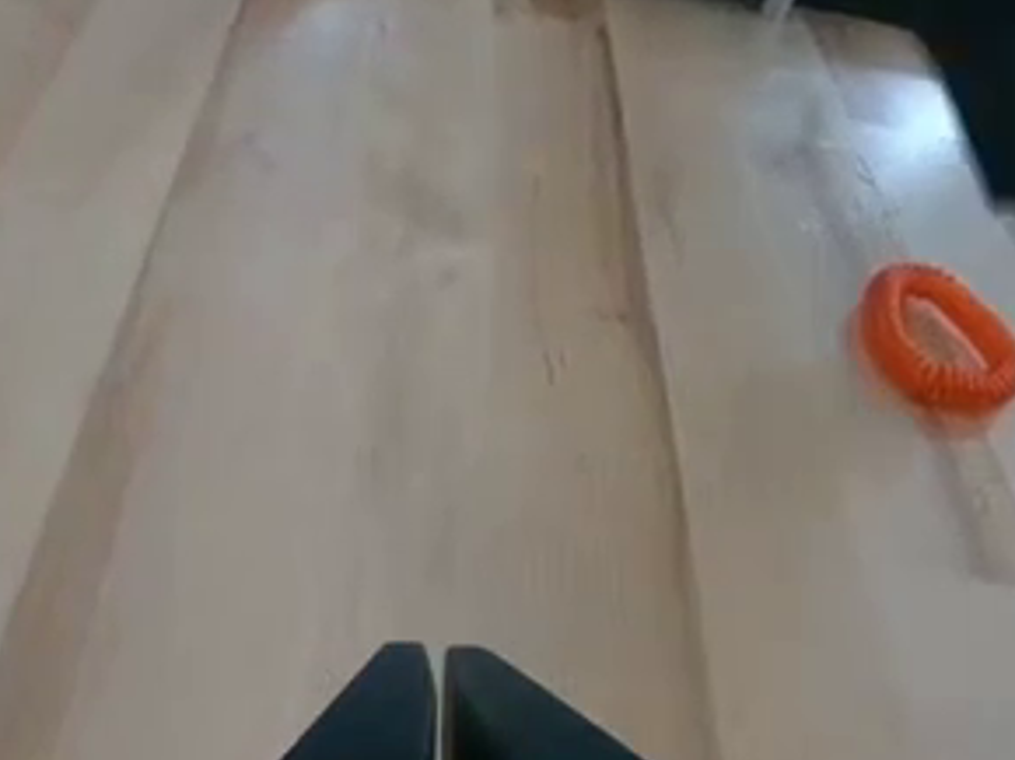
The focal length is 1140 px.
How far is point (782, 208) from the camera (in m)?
0.372
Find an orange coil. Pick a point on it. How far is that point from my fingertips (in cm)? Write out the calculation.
Where the fingertips would meet: pixel (454, 686), depth ≈ 10.9 cm
Orange coil: pixel (957, 387), depth ≈ 30.7 cm
Forward = object depth - fingertip depth = 30.7 - 10.9 = 19.8 cm
Right of the fingertips ≈ 15.7 cm
Down from the fingertips ≈ -4.8 cm
Total distance = √(forward² + right² + down²) = √(19.8² + 15.7² + (-4.8)²) = 25.7 cm
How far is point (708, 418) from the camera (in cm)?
29.0
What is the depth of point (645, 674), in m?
0.230
